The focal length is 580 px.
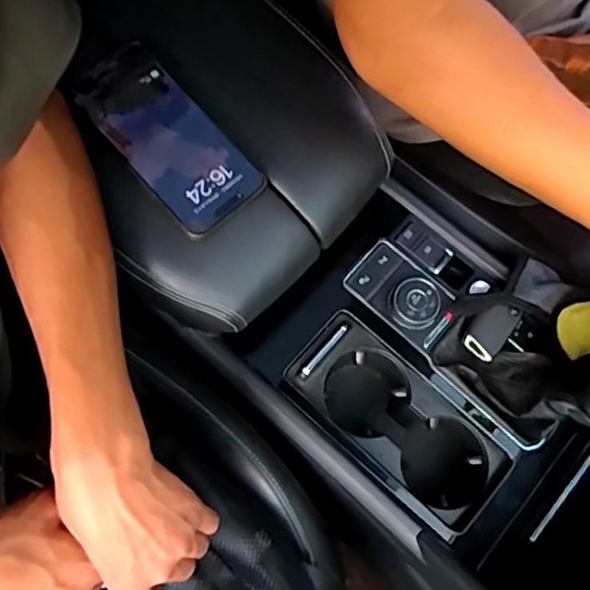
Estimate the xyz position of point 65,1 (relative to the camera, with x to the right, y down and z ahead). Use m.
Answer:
(-0.139, -0.177, 0.353)

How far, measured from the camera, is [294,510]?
20.97 inches

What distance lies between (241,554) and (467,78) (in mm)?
412

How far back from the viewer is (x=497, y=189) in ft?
2.263

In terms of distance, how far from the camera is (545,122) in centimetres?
40.7

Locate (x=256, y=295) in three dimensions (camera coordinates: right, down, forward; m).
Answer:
(-0.031, 0.000, 0.467)

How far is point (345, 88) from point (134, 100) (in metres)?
0.179

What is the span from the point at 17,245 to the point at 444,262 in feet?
1.277

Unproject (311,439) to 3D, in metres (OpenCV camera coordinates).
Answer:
(0.015, 0.130, 0.528)

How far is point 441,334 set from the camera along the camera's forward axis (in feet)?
1.800

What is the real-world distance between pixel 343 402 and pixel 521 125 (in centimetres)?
33.5

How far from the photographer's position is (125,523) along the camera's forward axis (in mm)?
377

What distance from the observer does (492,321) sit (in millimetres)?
542

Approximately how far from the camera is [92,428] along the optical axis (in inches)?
14.62

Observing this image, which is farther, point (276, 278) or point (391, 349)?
point (391, 349)

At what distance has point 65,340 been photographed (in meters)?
0.381

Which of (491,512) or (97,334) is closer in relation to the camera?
(97,334)

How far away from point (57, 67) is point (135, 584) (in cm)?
33.7

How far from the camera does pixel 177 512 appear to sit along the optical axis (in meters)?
0.401

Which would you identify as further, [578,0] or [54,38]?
[578,0]

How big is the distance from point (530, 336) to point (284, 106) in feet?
1.033

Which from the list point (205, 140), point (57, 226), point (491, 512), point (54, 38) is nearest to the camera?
point (54, 38)

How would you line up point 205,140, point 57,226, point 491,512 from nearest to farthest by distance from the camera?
point 57,226, point 205,140, point 491,512
